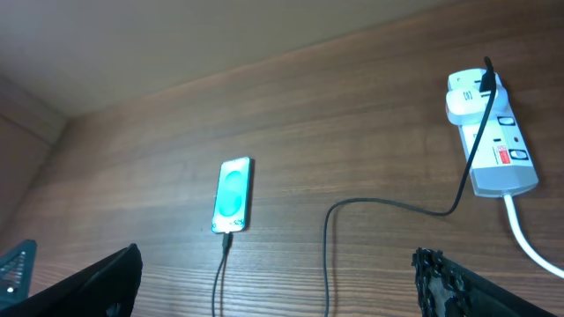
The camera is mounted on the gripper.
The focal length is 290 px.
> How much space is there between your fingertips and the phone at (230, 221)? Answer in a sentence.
That's about 0.418 metres.
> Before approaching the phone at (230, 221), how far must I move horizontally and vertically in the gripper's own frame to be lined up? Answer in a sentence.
The gripper should go 0.087 metres left and 0.236 metres down.
